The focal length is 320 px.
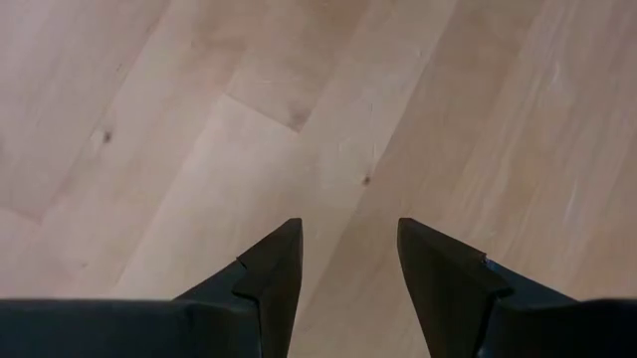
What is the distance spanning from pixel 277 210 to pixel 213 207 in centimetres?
3.3

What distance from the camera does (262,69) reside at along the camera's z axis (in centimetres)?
17.5

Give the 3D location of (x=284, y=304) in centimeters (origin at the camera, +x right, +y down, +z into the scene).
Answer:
(-0.9, 2.9, 7.7)

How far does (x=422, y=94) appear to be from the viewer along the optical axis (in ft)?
0.61

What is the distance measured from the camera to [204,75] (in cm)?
17.2

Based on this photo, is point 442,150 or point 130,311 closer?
point 130,311

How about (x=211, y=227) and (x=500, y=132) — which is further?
(x=500, y=132)

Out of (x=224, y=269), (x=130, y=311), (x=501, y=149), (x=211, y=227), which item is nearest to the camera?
(x=130, y=311)

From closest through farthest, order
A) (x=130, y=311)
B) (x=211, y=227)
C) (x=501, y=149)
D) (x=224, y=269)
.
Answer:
(x=130, y=311), (x=224, y=269), (x=211, y=227), (x=501, y=149)

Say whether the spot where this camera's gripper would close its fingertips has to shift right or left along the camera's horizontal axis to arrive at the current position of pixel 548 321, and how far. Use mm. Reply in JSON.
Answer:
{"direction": "right", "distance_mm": 22}

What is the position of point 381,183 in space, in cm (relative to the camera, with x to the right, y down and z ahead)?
(3.4, 0.1, 18.1)

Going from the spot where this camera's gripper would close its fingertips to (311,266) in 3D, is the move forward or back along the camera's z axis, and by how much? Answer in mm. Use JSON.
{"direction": "forward", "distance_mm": 65}

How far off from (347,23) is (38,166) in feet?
0.59

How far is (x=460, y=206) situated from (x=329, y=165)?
80 millimetres

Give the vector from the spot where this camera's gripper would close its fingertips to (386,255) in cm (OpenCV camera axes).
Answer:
(2.6, 2.2, 7.1)

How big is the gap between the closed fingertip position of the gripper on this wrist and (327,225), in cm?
6.8

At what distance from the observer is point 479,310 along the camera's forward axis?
0.204 feet

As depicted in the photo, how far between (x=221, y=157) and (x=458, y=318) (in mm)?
138

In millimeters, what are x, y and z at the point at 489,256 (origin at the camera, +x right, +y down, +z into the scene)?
(98, 43, 187)

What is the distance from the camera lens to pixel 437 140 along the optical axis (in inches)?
7.33

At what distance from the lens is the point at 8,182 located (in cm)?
15.8

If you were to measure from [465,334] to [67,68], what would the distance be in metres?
0.21

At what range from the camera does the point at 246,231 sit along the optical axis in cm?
17.1

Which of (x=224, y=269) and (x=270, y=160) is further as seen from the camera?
(x=270, y=160)

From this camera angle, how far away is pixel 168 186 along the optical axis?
6.59 inches

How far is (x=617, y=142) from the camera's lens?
7.89 inches
